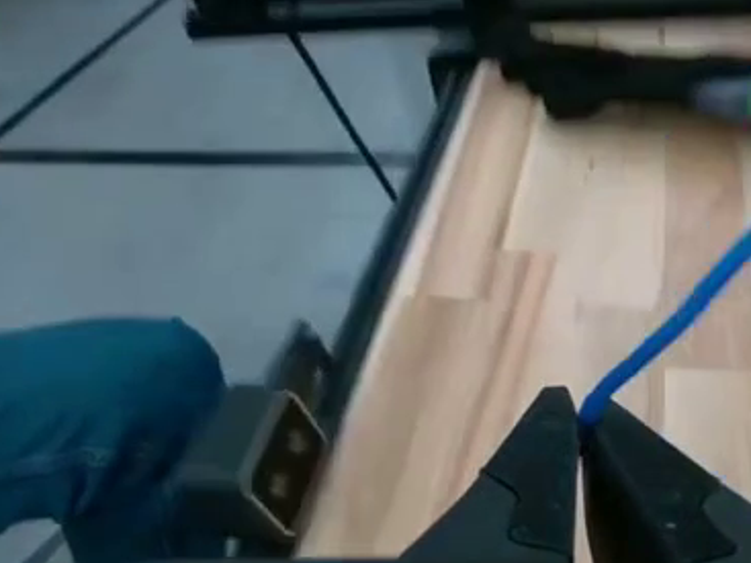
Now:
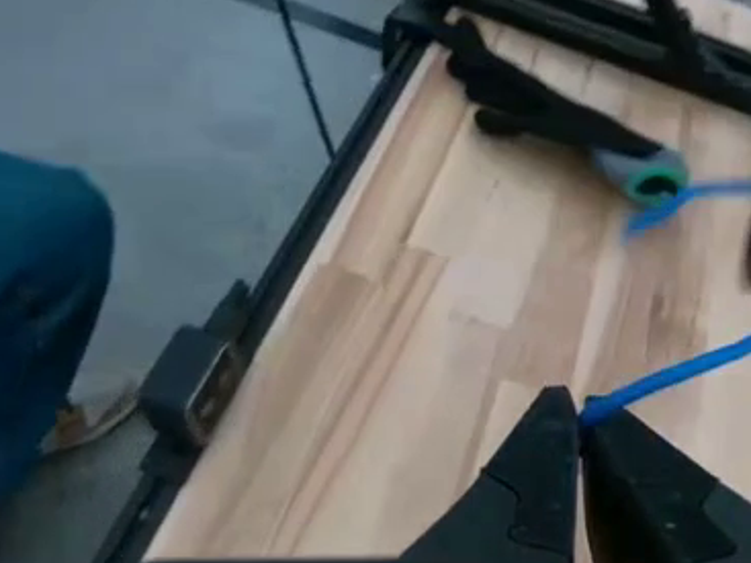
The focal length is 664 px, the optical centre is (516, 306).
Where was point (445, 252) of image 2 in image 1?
[549, 249]
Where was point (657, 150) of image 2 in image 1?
out of view
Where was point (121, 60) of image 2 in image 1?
[239, 250]
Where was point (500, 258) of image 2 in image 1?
[619, 237]
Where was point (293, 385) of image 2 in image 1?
[397, 443]
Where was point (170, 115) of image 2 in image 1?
[288, 284]
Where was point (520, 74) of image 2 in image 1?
[583, 51]
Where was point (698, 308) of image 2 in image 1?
out of view
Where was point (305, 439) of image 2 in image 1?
[424, 506]
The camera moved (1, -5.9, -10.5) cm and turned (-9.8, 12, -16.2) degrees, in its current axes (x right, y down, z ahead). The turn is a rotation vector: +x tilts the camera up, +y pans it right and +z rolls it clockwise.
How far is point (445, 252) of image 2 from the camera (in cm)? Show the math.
In image 1: (549, 249)
Lens distortion: small
Without the rotation = (549, 249) rotated by (9.8, -12, 16.2) degrees = (441, 124)
Disparity in y = 124 - 252 = -128 px
Pixels from centre = 124 - 306 = -182 px
Depth = (focal length · move down - pixels from centre · move ahead) / disparity = (664 · (-5.9) - (-182) · (-10.5)) / (-128) = (-3917.6 - 1911) / (-128) = -5828.6 / (-128) = 45.5 cm
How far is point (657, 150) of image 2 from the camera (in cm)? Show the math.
In image 1: out of view, so can't triangulate
Depth by eye ≈ 49.6 cm
